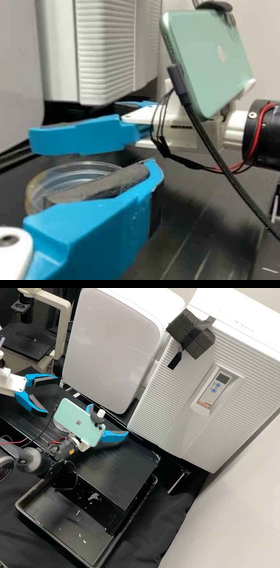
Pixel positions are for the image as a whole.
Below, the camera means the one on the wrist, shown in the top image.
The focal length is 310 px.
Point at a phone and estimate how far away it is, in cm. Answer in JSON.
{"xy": [208, 60], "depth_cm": 22.5}
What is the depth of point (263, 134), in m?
0.236
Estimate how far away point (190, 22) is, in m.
0.214
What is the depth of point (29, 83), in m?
0.399
